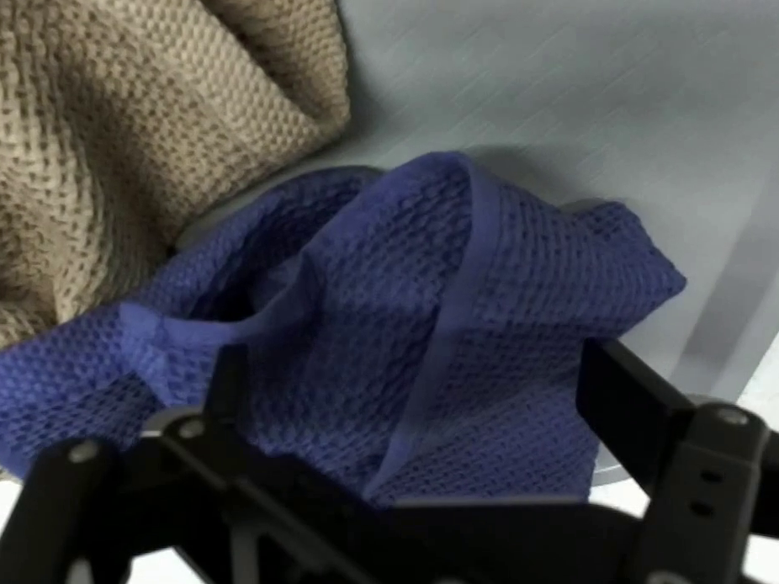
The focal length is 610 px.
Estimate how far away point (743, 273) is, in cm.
22.3
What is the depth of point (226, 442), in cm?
10.5
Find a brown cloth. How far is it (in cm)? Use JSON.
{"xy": [3, 140], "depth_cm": 15.6}
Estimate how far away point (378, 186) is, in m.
0.18
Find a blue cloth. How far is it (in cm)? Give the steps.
Location: (433, 287)
Endpoints: (21, 343), (639, 319)
Size in pixels = √((639 − 21)² + (343 − 319)²) = 618 px
Actual size ≈ 17.4 cm
Distance from the camera = focal length × actual size ÷ size in pixels = 610 × 17.4 ÷ 618 = 17.2 cm
